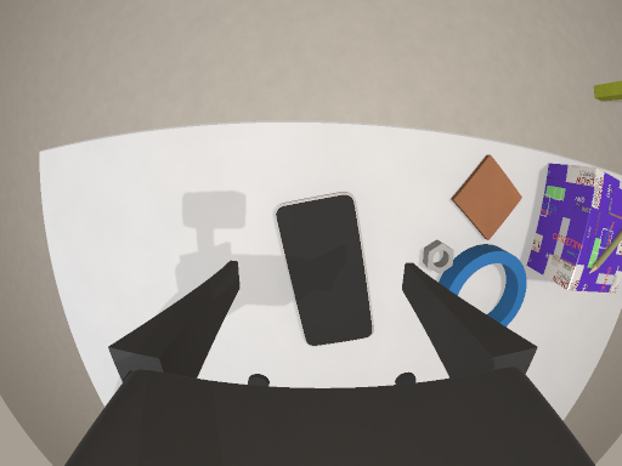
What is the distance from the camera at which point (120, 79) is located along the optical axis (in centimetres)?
84.4

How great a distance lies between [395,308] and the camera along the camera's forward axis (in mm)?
265

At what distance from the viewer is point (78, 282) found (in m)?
0.279

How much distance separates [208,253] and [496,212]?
10.99 inches

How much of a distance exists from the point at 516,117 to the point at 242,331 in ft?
3.783

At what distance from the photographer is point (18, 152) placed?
92.3cm

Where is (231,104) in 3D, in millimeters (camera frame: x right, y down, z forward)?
(-269, -434, 869)

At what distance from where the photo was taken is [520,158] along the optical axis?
0.223 metres

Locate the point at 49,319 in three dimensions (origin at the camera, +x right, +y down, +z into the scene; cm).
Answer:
(-162.5, 53.9, 116.8)

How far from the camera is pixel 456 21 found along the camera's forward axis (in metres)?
0.747

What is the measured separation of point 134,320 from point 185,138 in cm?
22.3

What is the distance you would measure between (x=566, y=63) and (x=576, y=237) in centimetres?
129.8

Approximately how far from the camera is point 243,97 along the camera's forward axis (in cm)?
86.2

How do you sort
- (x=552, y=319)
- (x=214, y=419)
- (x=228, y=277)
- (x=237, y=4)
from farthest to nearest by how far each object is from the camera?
1. (x=237, y=4)
2. (x=552, y=319)
3. (x=228, y=277)
4. (x=214, y=419)

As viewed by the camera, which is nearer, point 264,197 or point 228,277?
point 228,277

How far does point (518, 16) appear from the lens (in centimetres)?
70.4

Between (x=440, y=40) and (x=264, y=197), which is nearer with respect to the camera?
(x=264, y=197)
